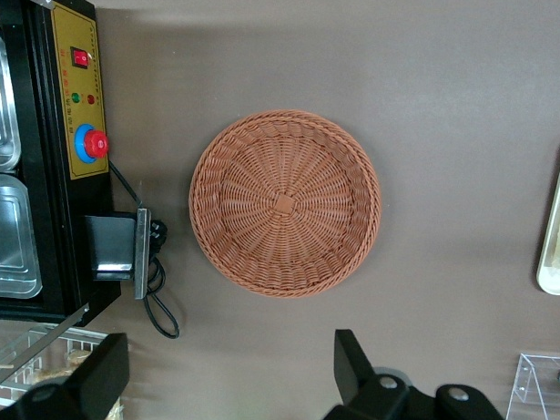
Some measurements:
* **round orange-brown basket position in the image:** 285,203
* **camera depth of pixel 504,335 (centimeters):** 60.9
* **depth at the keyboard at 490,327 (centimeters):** No keyboard visible
